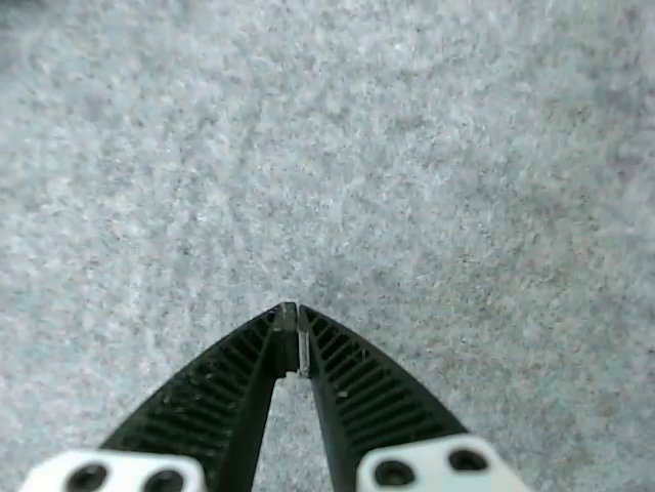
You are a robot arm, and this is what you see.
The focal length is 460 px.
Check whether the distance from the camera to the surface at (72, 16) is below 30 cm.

yep

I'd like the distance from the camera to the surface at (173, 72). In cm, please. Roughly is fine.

approximately 13 cm

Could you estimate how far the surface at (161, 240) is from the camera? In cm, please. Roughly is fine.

approximately 13 cm

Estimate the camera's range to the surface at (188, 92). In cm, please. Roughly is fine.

approximately 13 cm

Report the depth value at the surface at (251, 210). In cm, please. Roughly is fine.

approximately 13 cm

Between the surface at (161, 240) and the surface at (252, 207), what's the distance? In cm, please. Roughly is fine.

approximately 3 cm

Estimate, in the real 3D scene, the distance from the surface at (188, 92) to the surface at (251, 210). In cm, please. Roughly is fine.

approximately 4 cm

